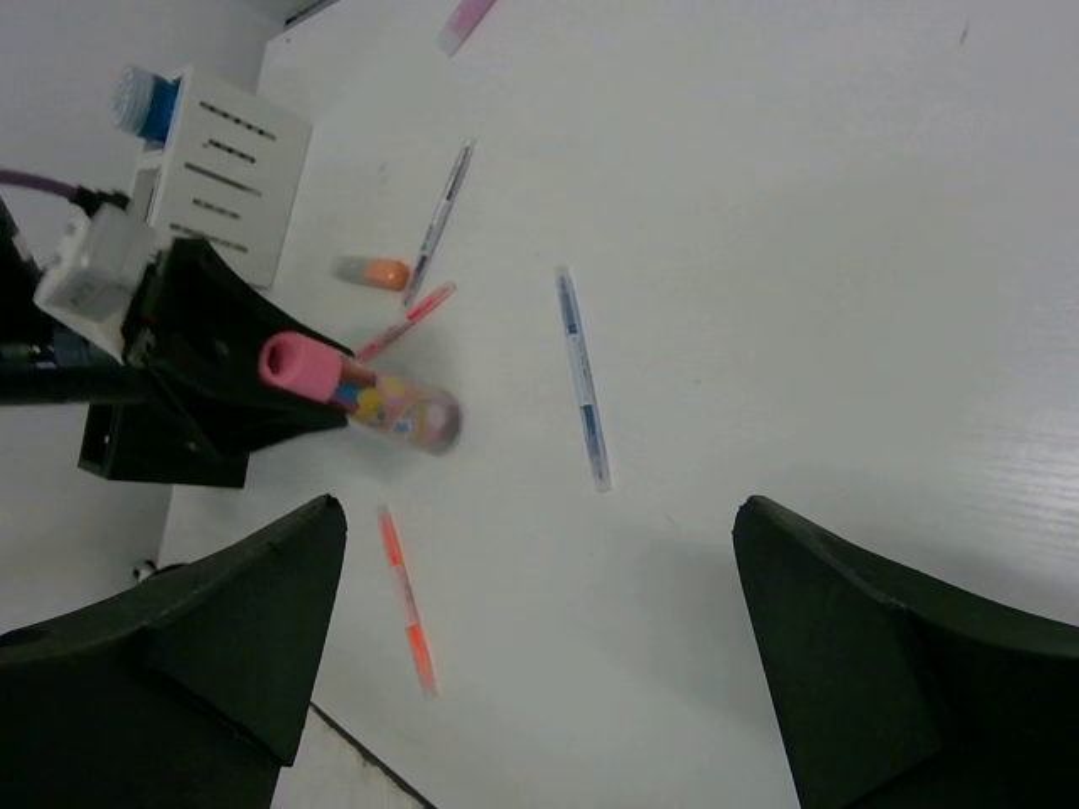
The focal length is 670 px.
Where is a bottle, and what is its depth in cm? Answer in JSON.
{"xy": [417, 413], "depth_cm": 45.8}
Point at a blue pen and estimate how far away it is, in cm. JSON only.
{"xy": [567, 299], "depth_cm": 43.7}
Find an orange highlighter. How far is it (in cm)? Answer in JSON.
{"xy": [417, 641], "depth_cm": 48.1}
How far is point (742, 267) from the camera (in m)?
0.356
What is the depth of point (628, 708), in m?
0.361
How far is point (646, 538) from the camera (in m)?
0.370
